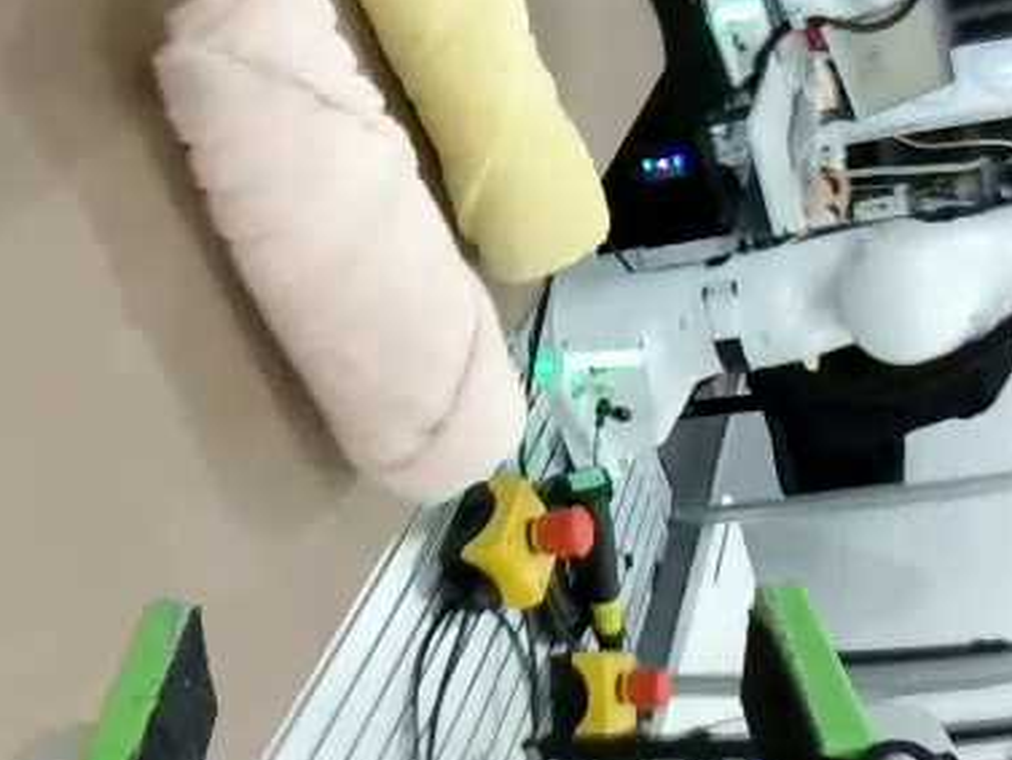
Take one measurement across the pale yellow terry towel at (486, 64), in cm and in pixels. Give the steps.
Actual size ≈ 6.7 cm
Edges: (410, 95), (534, 45)
Size in pixels = sqrt((534 - 410)^2 + (95 - 45)^2) = 134 px
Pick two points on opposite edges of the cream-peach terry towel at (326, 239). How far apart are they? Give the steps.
Actual size ≈ 7.4 cm
Edges: (248, 281), (426, 187)
Size in pixels = sqrt((426 - 248)^2 + (281 - 187)^2) = 201 px
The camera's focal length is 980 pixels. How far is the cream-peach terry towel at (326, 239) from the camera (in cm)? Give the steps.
Depth = focal length * actual size / size in pixels = 980 * 7.4 / 201 = 36.1 cm
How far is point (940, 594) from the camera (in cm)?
248.3
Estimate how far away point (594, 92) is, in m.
0.750
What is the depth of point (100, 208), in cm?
31.2
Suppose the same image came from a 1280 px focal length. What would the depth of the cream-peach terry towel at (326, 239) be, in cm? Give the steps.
Depth = focal length * actual size / size in pixels = 1280 * 7.4 / 201 = 47.1 cm
